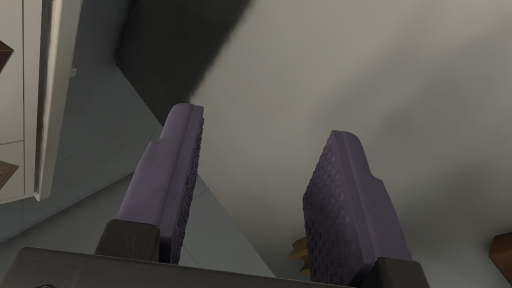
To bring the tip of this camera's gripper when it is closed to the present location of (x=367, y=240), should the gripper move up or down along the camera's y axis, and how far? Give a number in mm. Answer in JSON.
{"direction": "down", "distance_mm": 19}

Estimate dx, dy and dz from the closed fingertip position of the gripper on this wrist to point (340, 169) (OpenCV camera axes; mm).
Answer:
(25, 3, -24)

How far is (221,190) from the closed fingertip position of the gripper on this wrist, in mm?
316

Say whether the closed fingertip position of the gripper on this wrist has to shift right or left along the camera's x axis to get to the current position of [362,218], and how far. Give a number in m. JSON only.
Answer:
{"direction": "right", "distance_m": 0.027}

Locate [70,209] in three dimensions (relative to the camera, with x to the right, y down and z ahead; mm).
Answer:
(-488, 172, 916)

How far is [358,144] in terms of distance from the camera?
117 millimetres

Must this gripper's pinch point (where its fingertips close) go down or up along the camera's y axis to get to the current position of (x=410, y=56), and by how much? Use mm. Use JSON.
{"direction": "up", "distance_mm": 63}

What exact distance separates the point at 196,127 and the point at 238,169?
0.29 m

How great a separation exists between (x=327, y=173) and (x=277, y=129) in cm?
21.9

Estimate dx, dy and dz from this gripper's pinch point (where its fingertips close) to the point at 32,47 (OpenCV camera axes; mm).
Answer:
(-111, -52, 40)

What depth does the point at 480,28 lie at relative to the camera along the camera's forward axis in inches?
7.98

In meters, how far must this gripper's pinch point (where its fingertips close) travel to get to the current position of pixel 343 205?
0.04

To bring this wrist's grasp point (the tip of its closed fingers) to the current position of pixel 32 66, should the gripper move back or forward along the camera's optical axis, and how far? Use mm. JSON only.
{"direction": "forward", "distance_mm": 51}

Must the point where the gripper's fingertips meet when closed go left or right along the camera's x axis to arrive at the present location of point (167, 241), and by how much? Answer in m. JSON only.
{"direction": "left", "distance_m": 0.021}

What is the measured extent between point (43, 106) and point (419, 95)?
247 millimetres

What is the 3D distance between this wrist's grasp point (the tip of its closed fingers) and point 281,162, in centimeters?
22.2

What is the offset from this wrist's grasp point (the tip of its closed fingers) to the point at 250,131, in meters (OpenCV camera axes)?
(-0.007, -0.018, 0.230)

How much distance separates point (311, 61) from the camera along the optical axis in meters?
0.28

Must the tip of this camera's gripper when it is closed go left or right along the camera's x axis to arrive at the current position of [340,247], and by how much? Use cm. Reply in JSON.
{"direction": "right", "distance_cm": 2.2}

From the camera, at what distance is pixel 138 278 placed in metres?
0.06
